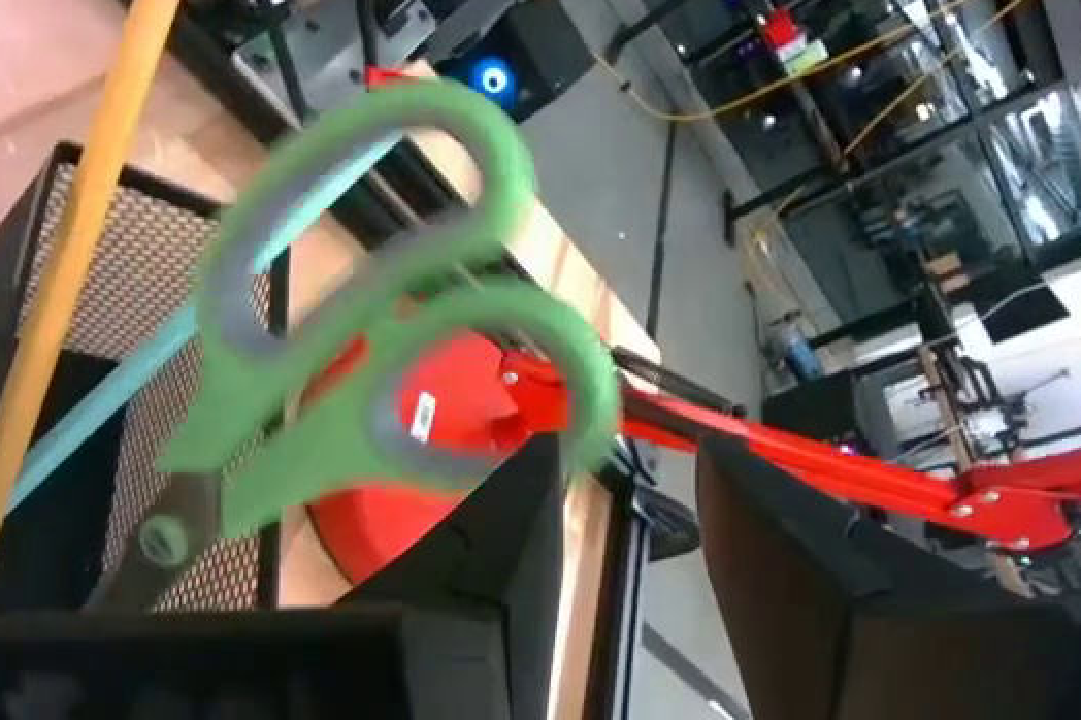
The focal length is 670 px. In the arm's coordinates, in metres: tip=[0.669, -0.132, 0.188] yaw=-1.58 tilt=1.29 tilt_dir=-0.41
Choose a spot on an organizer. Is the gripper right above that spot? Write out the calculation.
Organizer: pixel (62, 533)
Going straight down, the gripper lands at: (113, 656)
Gap right in the image ≈ -0.027 m
Gap up in the image ≈ 0.027 m
Image right, in the arm's axes = (cos(yaw), sin(yaw)) = (cos(-1.58), sin(-1.58)) = (-0.009, -1.000)
Image up, in the arm's axes = (-sin(yaw), cos(yaw)) = (1.000, -0.009)
Move = gap right × image right + gap up × image up = -0.027 × (-0.009, -1.000) + 0.027 × (1.000, -0.009) = (0.027, 0.027) m
Target = tip + move = (0.669, -0.132) + (0.027, 0.027) = (0.696, -0.105) m
Length of the move = √(0.027² + 0.027²) = 0.038 m
Lined up (within 0.02 m)? 0.038 ≥ 0.02, so no
